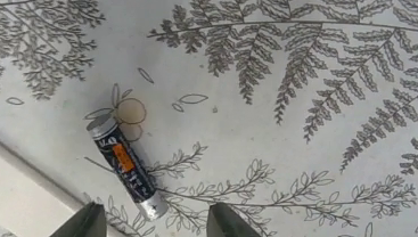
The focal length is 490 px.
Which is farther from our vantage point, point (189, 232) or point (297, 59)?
point (189, 232)

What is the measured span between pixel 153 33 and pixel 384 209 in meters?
0.108

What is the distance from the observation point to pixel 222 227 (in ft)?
0.381

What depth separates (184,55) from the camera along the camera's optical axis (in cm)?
16.4

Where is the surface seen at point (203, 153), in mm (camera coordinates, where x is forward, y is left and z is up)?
(178, 2, -13)

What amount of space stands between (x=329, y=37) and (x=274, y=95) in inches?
0.99

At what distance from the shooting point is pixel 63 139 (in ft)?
0.570

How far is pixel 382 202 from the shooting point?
7.43 inches

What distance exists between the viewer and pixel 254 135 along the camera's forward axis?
17.6 cm

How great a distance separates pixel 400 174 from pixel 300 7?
0.073 m

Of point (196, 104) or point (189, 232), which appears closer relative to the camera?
point (196, 104)

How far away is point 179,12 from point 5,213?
0.329ft

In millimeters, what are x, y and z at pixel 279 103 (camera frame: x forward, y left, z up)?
(172, -23, 5)

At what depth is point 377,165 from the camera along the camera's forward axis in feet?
0.599

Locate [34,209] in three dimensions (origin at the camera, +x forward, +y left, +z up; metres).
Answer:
(0.180, 0.066, -0.034)

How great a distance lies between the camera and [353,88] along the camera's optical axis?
171mm

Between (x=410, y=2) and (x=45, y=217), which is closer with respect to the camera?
(x=410, y=2)

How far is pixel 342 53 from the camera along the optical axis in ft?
0.545

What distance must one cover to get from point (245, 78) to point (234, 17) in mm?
21

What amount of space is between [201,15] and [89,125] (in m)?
0.054

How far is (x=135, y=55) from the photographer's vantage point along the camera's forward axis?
0.535 feet
